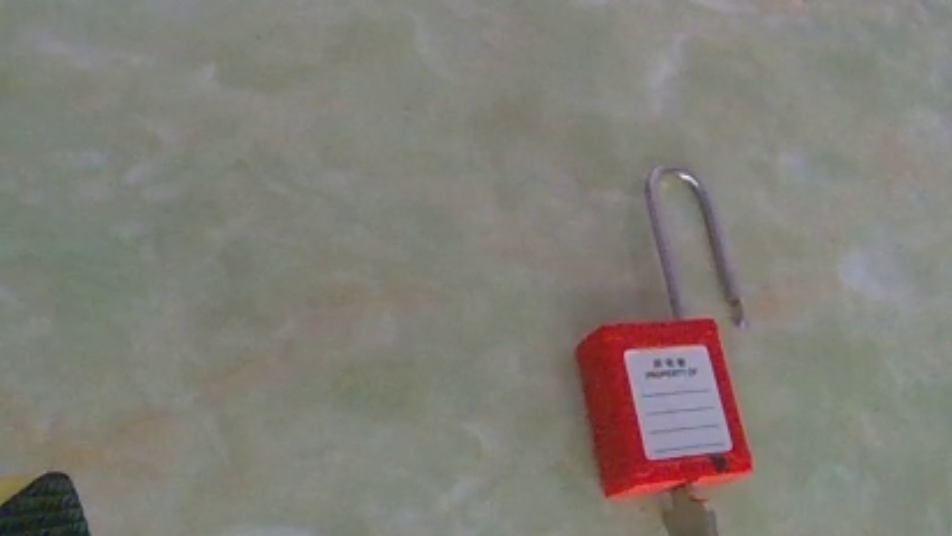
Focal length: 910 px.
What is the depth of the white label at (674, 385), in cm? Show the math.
Physical size ≈ 3.0 cm
Edges: (666, 346), (690, 455)
Apparent size = sqrt((690 - 666)^2 + (455 - 346)^2) = 112 px
Depth = focal length * physical size / apparent size = 910 * 3.0 / 112 = 24.4 cm
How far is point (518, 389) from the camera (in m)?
0.259
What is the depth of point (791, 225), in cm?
32.0
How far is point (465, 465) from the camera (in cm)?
24.5
